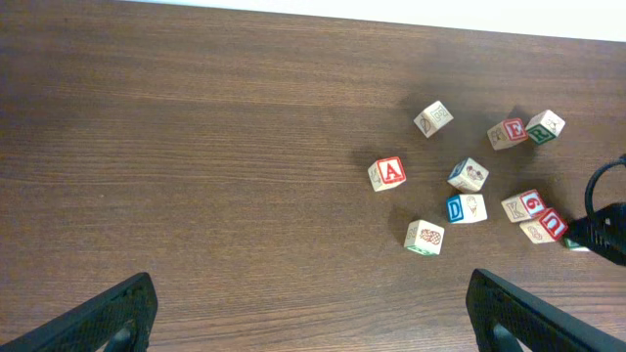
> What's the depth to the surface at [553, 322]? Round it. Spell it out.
seven centimetres
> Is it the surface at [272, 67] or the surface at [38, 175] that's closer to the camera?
the surface at [38, 175]
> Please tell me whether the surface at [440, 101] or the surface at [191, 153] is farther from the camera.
the surface at [440, 101]
